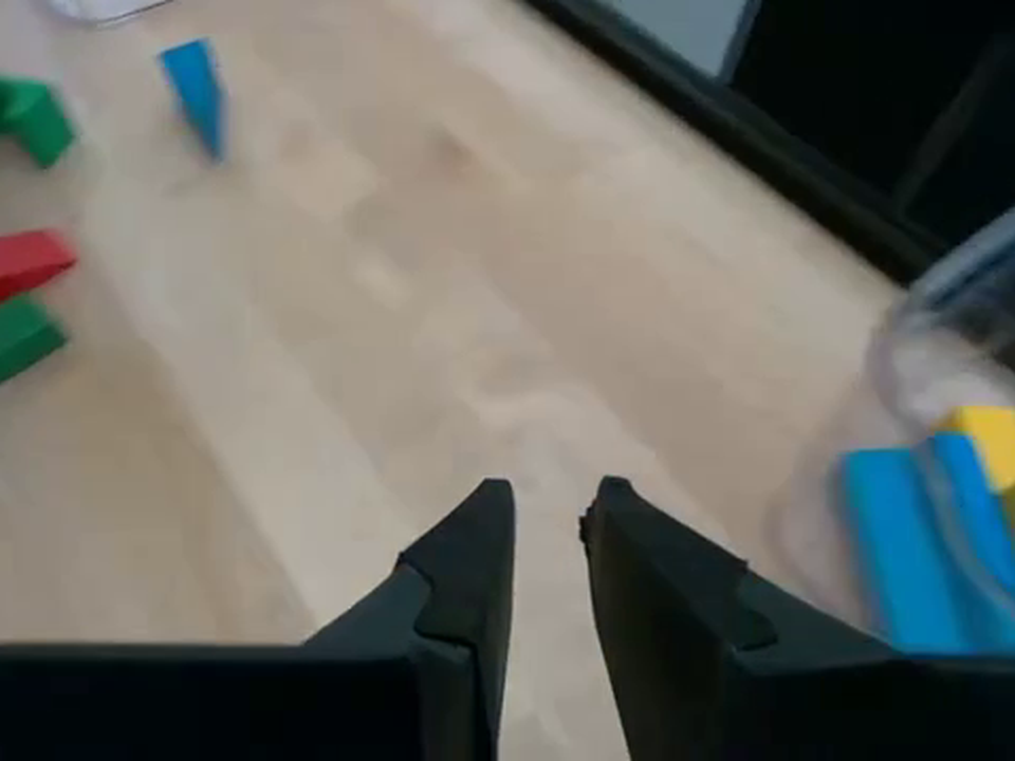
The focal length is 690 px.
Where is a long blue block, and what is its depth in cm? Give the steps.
Pixel: (901, 552)
Edge pixels: (863, 567), (940, 543)
Apparent size = sqrt((940 - 863)**2 + (567 - 543)**2) = 81 px
True size ~ 2.8 cm
Depth = focal length * true size / apparent size = 690 * 2.8 / 81 = 23.9 cm
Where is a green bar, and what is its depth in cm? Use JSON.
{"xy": [5, 339], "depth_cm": 28.0}
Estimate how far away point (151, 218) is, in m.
0.335
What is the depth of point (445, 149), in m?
0.366
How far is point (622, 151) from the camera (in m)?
0.370
